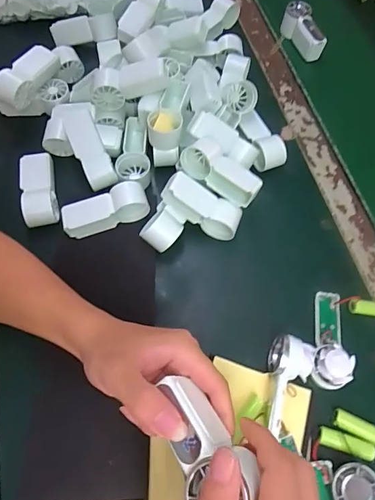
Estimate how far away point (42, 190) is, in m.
0.44
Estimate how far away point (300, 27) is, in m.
0.60
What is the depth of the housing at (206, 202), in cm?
43.3
